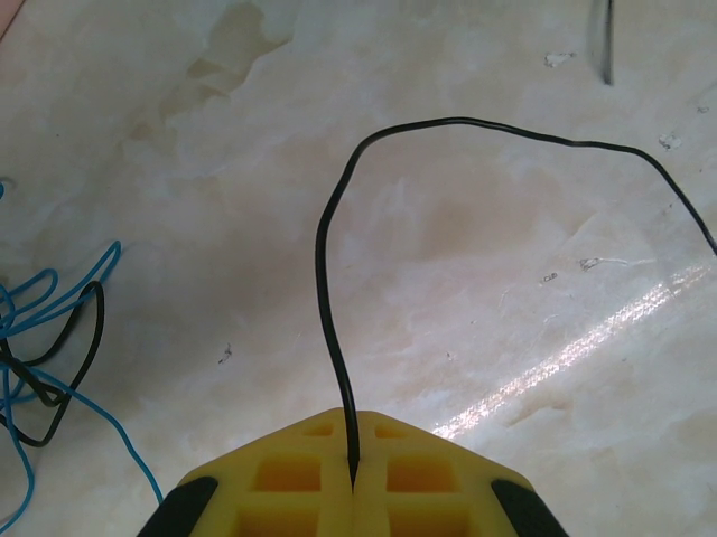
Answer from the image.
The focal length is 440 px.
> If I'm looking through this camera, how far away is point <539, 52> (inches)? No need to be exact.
7 in
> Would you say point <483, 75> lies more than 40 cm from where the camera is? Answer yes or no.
No
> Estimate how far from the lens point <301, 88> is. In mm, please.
179 mm
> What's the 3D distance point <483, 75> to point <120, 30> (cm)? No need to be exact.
15 cm
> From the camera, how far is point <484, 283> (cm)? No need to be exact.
18 cm
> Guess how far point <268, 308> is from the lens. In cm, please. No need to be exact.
19 cm
